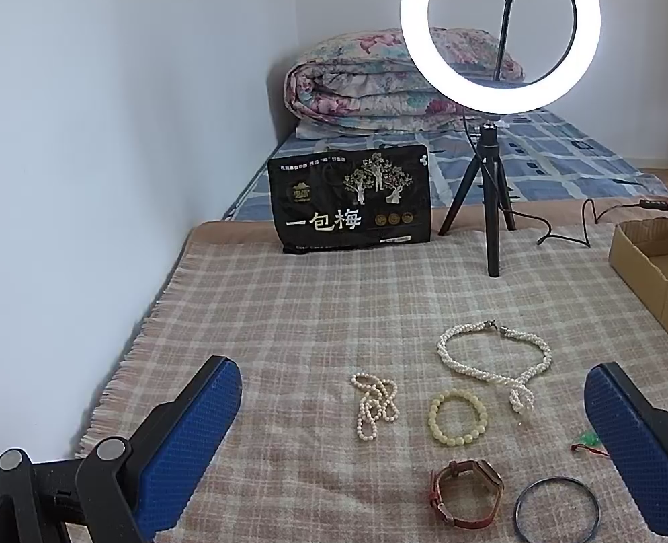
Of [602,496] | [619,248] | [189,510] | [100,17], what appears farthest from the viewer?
[619,248]

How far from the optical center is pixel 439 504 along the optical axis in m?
0.268

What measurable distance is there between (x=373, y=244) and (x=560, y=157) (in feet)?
2.199

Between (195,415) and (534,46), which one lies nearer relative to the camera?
(195,415)

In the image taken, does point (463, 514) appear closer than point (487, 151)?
Yes

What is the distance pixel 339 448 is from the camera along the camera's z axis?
1.124 ft

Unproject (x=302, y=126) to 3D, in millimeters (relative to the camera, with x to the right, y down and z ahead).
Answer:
(-109, -444, 1235)

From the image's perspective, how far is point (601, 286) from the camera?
1.524 feet

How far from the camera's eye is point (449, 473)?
29.7 centimetres

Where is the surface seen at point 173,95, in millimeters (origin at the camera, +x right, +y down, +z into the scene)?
(-280, -282, 613)

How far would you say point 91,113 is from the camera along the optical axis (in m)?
0.417

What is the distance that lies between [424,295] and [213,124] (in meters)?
0.564

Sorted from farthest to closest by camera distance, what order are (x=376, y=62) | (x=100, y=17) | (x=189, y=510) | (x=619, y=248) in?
(x=376, y=62) > (x=619, y=248) > (x=100, y=17) > (x=189, y=510)

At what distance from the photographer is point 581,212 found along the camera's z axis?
635 mm

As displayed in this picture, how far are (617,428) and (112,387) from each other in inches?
18.88

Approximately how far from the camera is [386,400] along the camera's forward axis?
0.381 m

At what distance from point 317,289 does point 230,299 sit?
0.398ft

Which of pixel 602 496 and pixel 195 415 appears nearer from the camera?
pixel 195 415

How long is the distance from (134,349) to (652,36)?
2.189 m

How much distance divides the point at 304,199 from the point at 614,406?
0.551 metres

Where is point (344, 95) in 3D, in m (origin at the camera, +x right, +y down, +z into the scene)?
(0.018, -0.524, 1.165)

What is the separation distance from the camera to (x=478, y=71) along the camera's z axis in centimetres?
106.8

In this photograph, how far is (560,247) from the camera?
1.822 feet
